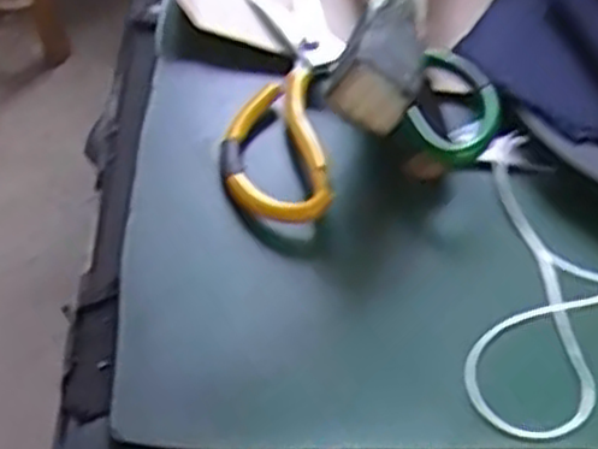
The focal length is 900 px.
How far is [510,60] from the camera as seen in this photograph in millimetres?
496

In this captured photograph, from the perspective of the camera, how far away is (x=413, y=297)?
1.397 feet

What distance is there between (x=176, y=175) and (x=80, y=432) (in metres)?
0.135

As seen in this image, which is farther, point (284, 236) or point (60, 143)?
point (60, 143)

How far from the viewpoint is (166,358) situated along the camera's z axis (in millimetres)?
381

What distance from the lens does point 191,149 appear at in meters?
0.456

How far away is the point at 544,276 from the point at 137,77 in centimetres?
24.2

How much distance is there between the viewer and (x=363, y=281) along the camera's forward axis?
432mm

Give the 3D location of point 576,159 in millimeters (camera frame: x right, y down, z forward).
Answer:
(144, -34, 464)

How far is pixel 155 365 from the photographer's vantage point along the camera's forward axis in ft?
1.239

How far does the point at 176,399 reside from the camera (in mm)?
370

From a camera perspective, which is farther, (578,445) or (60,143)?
(60,143)

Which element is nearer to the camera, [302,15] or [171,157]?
[171,157]

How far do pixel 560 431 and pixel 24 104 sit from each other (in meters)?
1.216

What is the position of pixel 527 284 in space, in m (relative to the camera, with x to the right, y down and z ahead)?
(0.109, 0.029, 0.428)

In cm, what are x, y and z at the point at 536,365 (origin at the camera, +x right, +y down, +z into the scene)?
(10.4, 6.2, 39.7)

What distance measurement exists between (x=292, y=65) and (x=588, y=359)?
0.729ft

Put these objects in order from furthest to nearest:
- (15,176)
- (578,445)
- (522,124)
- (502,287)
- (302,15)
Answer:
1. (15,176)
2. (302,15)
3. (522,124)
4. (502,287)
5. (578,445)

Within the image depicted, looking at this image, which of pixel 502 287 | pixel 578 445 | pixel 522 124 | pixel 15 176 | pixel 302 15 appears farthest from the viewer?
pixel 15 176

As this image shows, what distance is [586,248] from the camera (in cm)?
44.0

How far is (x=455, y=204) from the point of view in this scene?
0.460 metres

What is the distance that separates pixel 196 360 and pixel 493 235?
0.162 m

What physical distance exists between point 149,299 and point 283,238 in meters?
0.071
